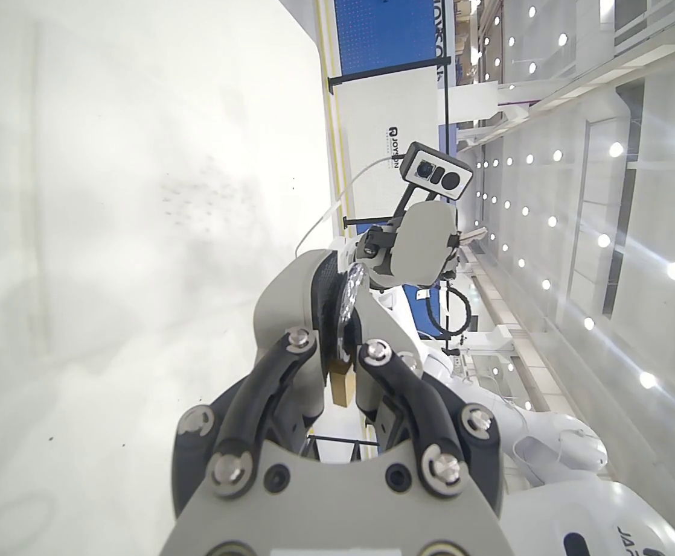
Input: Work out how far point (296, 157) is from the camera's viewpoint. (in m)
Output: That's 0.500 m.
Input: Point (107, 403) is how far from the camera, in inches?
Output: About 7.9 in.
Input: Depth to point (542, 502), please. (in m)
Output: I'd say 0.354 m.
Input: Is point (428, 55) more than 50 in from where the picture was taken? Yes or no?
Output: yes
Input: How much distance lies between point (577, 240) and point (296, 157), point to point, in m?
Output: Around 5.529 m, point to point.
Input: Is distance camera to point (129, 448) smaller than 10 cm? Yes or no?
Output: no
